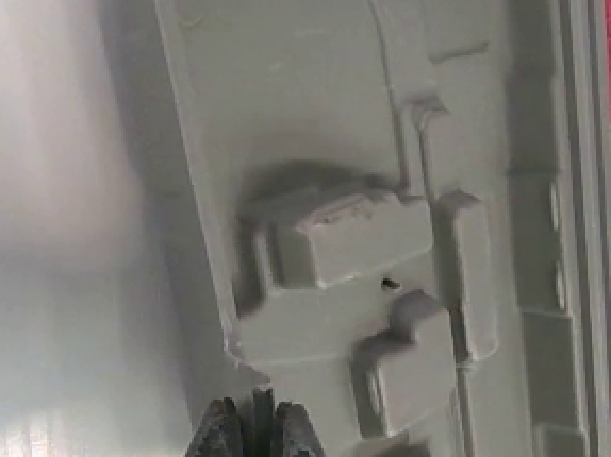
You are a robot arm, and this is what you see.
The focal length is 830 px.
between point x=24, y=215 and point x=428, y=232 which is further from camera
[a] point x=428, y=232
[b] point x=24, y=215
Answer: [a] point x=428, y=232
between point x=205, y=234 and point x=558, y=237 which is further from camera
[a] point x=205, y=234
[b] point x=558, y=237
Answer: [b] point x=558, y=237
between point x=582, y=64 and point x=345, y=254 which is further from camera
[a] point x=345, y=254
[b] point x=582, y=64
Answer: [b] point x=582, y=64
How far is point x=582, y=64 to point x=345, y=254?
[a] 0.9 inches
[b] 1.8 inches
[c] 3.5 inches
[d] 6.8 inches
Answer: [c] 3.5 inches
So how far away from us is point x=484, y=98 in this picture?
[a] 4.5 inches
[b] 8.5 inches
Answer: [b] 8.5 inches
How far do you reckon point x=24, y=215 is from point x=484, y=98?
[a] 2.2 inches
[b] 4.7 inches
[c] 1.0 inches
[d] 0.5 inches
Answer: [b] 4.7 inches
